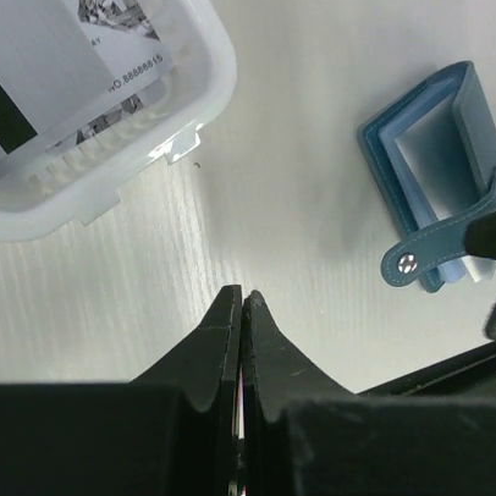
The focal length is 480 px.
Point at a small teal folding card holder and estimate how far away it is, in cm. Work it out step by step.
Position in the image: (433, 149)
Opposite edges: (411, 91), (461, 276)
Size in pixels = sqrt((461 - 411)**2 + (276 - 91)**2) = 192 px
Real size ~ 10.6 cm
Depth = focal length * real size / size in pixels = 480 * 10.6 / 192 = 26.5 cm
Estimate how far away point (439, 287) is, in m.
0.271
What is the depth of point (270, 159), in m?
0.221
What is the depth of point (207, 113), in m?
0.164
